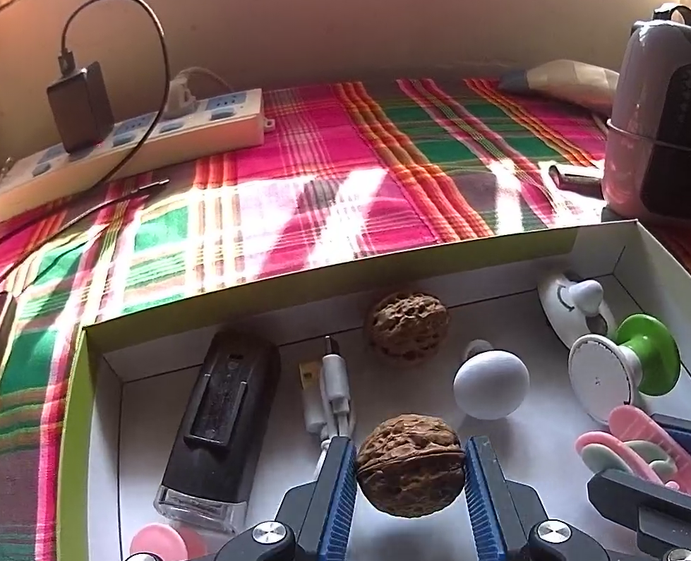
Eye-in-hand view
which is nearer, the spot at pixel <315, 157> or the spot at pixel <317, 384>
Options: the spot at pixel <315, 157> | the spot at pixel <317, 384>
the spot at pixel <317, 384>
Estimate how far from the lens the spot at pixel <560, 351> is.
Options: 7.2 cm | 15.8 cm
15.8 cm
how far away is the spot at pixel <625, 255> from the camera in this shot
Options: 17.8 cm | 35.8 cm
17.8 cm
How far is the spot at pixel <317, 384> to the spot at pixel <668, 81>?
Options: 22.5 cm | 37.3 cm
22.5 cm
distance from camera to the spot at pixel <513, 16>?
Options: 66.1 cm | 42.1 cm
42.1 cm
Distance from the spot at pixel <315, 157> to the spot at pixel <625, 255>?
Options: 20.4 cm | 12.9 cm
20.4 cm
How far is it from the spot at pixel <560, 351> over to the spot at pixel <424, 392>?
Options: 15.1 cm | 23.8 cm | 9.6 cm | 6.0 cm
6.0 cm
